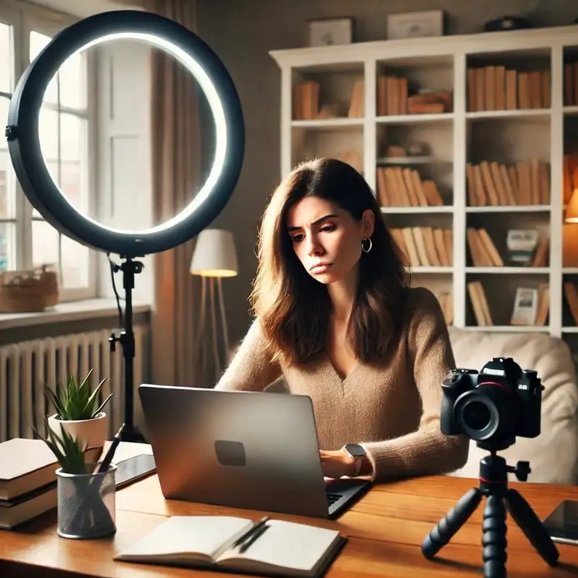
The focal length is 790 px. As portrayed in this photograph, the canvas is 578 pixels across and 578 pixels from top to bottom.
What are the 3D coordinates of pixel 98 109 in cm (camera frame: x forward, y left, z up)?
(367, 88, 83)

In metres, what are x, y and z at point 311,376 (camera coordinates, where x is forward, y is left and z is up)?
(1.72, -0.05, -0.19)

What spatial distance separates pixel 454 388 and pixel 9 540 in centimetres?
64

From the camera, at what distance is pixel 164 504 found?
1240 millimetres

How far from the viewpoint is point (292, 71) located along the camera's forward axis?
12.7 feet

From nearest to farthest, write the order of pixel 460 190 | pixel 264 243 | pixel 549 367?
pixel 264 243
pixel 549 367
pixel 460 190

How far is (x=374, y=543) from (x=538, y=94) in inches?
116

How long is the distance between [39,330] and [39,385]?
234mm

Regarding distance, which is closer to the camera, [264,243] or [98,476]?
[98,476]

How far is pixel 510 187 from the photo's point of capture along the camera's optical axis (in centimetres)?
361

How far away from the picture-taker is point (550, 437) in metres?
2.22

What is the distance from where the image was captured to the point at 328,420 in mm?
1709

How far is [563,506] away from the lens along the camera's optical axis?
1219 millimetres

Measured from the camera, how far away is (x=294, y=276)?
177 cm

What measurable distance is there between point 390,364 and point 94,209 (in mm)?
693

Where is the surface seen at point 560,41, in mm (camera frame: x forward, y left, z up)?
(3457, -1187, 1082)

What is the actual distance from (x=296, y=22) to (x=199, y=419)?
3.37 metres

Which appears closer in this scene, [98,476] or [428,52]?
[98,476]

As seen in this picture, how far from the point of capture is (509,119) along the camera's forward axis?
3707mm

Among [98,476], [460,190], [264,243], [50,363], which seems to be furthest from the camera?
[460,190]

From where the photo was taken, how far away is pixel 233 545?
3.32 feet

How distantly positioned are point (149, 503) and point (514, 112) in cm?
282

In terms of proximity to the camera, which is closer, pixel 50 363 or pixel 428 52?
pixel 50 363
